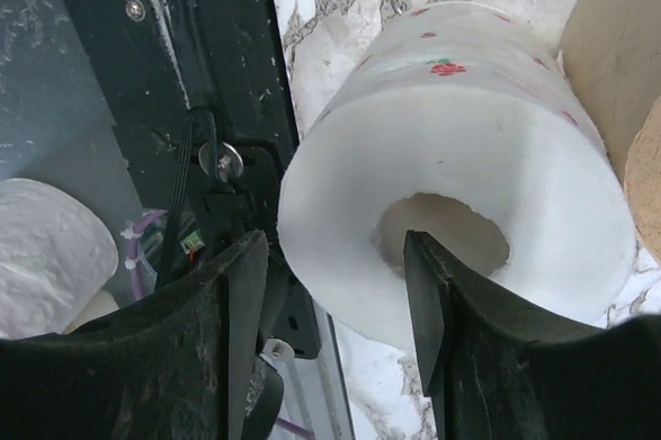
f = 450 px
As viewed by the camera, the white roll @ (x=457, y=122) sits, relative to the gripper fingers, on the right.
If the white roll @ (x=457, y=122) were picked up and set down at the tan roll @ (x=640, y=24), it would have traveled across the image to the right.
Vertical direction in the photo, the tan roll @ (x=640, y=24) to the white roll @ (x=457, y=122): down.
